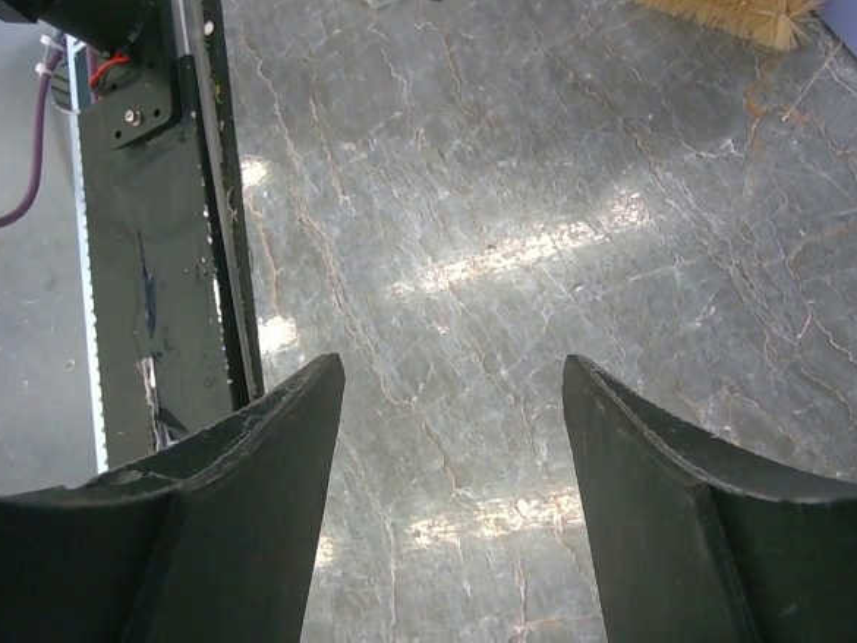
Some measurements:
**Question:** Is the tan bristle brush rightward of where the gripper currently is? Return a boolean.
**Answer:** true

**Question:** If the gripper moves 30 centimetres in the direction it points, is it still short of the tan bristle brush, or not? Return a boolean.
**Answer:** false

